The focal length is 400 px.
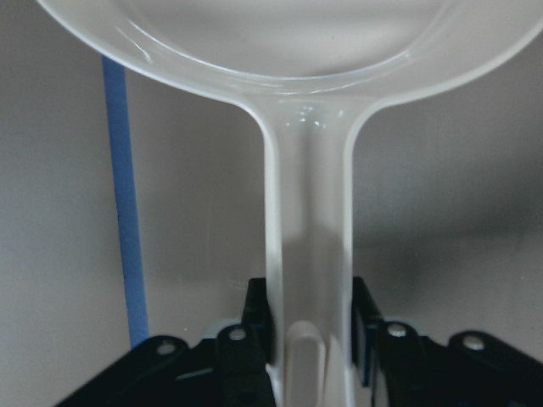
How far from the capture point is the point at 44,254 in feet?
0.651

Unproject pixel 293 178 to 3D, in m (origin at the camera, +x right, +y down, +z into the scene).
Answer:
(0.006, -0.009, 0.148)

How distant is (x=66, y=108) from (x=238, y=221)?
0.099 m

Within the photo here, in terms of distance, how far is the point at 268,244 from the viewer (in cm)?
14.4

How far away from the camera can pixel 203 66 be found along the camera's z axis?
0.172m

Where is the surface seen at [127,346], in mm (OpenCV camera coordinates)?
(-79, 76, 209)

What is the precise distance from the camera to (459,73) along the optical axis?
148 millimetres

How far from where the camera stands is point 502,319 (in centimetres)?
22.6

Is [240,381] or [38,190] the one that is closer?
[240,381]

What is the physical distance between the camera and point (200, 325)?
0.211 meters

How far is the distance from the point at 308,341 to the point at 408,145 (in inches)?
4.58

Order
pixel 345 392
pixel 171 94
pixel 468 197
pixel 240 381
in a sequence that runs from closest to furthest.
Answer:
pixel 240 381 < pixel 345 392 < pixel 171 94 < pixel 468 197

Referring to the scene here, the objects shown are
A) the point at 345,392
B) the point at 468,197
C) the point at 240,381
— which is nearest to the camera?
the point at 240,381

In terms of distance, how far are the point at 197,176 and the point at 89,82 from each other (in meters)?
0.067

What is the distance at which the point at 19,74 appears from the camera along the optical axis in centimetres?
18.6

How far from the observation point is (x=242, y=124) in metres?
0.198

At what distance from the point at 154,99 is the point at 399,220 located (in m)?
0.140

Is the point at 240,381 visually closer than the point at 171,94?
Yes

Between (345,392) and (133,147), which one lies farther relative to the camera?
(133,147)

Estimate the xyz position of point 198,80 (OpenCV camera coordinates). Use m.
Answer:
(-0.031, -0.047, 0.154)

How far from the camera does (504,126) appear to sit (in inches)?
8.29
